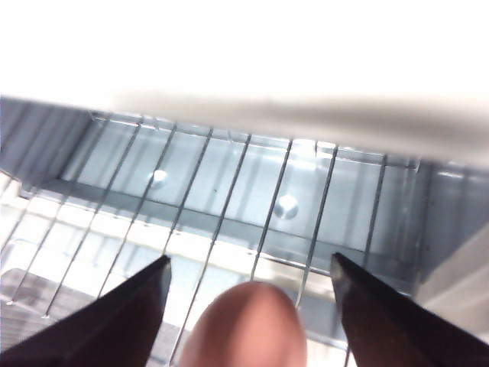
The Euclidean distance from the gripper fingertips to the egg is 2.5 cm.
